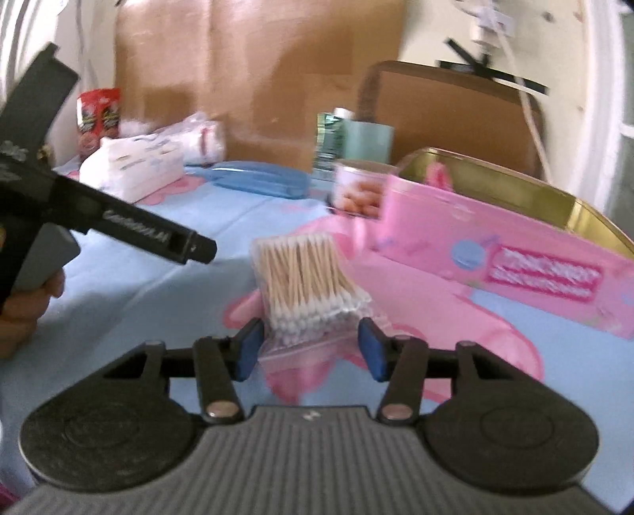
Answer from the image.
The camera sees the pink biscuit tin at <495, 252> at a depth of 0.202 m.
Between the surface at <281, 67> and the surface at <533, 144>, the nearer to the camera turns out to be the surface at <533, 144>.
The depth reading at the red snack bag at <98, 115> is 0.483 m.
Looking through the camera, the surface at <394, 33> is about 0.414 m away.
